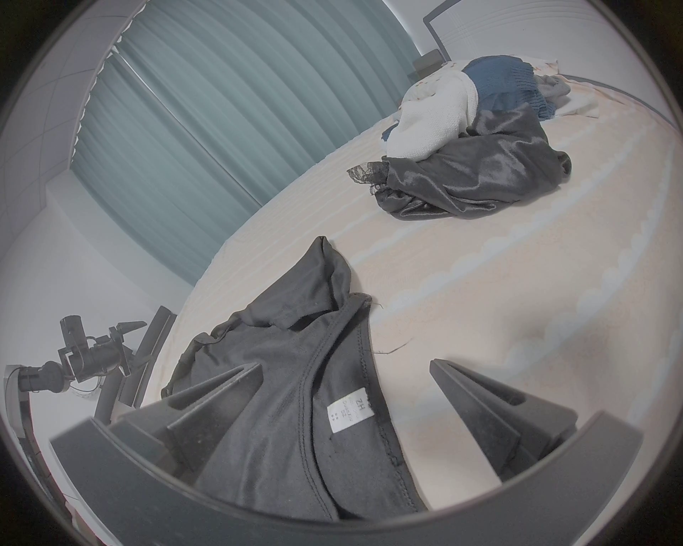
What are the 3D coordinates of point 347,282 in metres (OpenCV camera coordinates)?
(0.006, 0.008, 0.176)

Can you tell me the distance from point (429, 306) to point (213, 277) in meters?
0.856

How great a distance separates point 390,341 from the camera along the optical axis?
0.128 meters

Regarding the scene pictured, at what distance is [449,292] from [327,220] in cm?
25.4

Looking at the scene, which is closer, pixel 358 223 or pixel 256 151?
pixel 358 223

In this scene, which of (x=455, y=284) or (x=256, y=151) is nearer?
(x=455, y=284)

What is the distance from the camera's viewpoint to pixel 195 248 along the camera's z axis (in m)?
1.709

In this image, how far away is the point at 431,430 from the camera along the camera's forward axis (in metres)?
0.077

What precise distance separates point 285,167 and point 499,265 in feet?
5.013

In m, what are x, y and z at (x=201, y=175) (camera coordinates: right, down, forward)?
(-1.176, -0.826, 1.218)

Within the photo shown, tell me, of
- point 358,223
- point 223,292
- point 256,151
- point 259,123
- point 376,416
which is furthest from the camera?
point 256,151

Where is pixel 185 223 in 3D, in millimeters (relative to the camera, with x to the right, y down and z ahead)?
(-1575, -503, 1494)

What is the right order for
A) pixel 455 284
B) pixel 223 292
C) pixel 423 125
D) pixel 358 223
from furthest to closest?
pixel 223 292
pixel 358 223
pixel 423 125
pixel 455 284

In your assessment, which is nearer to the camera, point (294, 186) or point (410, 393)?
point (410, 393)

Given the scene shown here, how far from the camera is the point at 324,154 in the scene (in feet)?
4.055

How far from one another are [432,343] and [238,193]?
1729 millimetres

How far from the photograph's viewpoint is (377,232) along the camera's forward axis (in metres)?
0.218

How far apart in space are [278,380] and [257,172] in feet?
5.147

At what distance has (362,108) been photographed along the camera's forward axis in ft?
3.347

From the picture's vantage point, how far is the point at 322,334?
157 millimetres

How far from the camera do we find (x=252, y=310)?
0.238 metres

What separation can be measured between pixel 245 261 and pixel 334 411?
19.87 inches

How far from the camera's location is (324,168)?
71.3 centimetres
